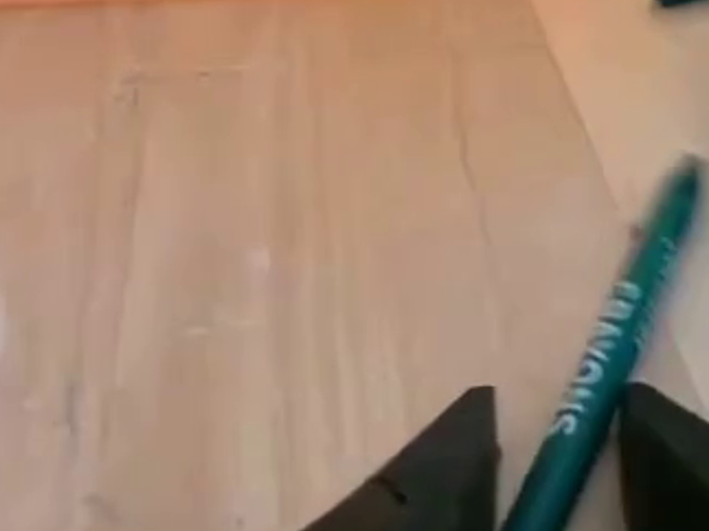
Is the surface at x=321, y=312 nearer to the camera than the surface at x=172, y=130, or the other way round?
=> the surface at x=321, y=312
